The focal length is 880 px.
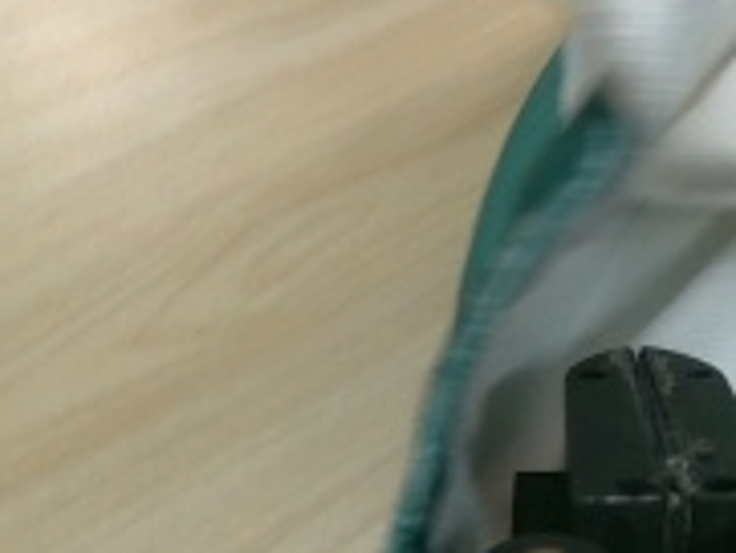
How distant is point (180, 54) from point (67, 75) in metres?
0.030

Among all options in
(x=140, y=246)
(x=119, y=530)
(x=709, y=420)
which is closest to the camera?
(x=709, y=420)

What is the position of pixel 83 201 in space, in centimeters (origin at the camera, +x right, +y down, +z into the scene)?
(-6.7, -1.7, 23.7)

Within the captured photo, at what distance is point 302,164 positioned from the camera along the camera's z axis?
23.5cm

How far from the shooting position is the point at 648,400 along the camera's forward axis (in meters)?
0.091

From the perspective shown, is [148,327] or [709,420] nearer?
[709,420]

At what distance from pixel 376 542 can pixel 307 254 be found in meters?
0.073

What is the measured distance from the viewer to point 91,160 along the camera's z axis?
0.799ft

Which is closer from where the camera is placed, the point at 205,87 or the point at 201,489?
the point at 201,489

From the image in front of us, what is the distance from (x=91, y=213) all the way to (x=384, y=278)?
0.074 metres

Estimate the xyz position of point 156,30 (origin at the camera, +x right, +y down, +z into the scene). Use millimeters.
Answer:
(-55, -66, 264)

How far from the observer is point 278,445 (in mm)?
196

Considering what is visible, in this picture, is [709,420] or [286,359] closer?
[709,420]

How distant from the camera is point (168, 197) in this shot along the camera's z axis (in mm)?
234

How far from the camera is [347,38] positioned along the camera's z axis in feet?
0.834

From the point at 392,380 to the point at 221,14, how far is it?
0.122 meters

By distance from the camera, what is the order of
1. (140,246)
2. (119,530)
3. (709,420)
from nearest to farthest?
(709,420)
(119,530)
(140,246)

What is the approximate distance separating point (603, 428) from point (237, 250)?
0.150 metres

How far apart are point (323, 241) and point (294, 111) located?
1.63 inches

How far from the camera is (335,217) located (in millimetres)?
225

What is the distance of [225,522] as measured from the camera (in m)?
0.189

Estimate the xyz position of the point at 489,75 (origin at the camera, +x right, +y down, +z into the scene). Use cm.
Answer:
(3.4, -5.4, 24.2)

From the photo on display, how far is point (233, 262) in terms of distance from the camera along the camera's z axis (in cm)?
22.2
